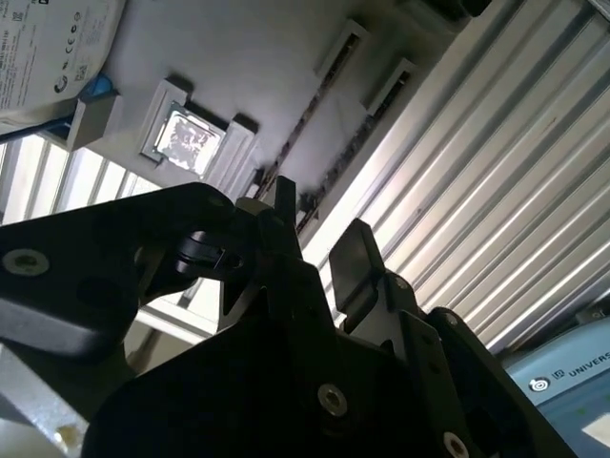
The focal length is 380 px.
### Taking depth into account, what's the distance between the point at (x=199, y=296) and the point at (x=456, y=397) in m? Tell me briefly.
From the point at (x=199, y=296) to the point at (x=456, y=397) it is 0.275 m.

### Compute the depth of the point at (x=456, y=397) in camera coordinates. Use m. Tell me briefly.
From the lens, the point at (x=456, y=397) is about 0.076 m away.

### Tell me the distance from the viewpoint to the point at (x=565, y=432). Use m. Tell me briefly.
In this image, the depth of the point at (x=565, y=432) is roughly 0.352 m.

